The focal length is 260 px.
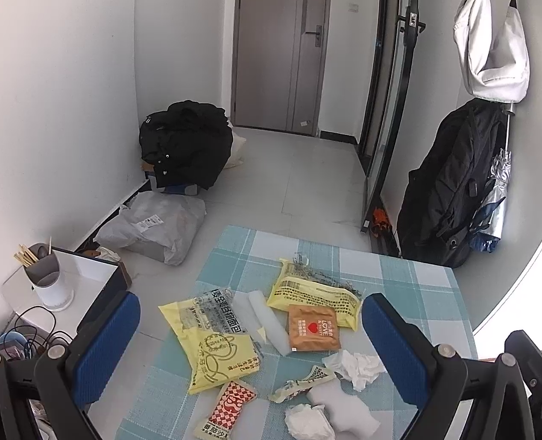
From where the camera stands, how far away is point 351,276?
1.295ft

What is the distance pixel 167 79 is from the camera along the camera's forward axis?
4.229 feet

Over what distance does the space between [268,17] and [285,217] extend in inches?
75.38

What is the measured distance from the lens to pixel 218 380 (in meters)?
0.226

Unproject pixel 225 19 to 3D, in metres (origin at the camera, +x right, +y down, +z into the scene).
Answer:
(-0.368, -1.833, 1.867)

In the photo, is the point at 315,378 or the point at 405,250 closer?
the point at 315,378

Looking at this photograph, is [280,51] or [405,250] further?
[280,51]

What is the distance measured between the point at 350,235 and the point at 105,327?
121.2 cm

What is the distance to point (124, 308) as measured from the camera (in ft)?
0.278

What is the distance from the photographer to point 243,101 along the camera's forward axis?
7.783 ft

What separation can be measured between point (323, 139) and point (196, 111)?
161.7 cm

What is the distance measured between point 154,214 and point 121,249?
20.8 cm

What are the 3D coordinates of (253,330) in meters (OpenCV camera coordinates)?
(-0.020, 0.136, 0.302)

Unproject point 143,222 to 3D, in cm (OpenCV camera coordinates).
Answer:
(-47.9, 0.8, 91.0)

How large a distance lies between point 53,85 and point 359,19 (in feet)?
7.660

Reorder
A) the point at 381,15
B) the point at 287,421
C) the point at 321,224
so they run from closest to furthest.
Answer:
the point at 287,421
the point at 321,224
the point at 381,15

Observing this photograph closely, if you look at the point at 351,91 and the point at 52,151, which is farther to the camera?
the point at 351,91

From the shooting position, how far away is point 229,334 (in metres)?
0.270

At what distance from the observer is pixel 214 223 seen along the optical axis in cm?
116.7

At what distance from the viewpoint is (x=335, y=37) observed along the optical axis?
1.882 meters

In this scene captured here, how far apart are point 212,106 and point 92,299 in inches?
40.88

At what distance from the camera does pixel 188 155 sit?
102.5 centimetres

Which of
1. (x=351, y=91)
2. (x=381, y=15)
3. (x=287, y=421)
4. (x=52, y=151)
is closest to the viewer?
(x=287, y=421)
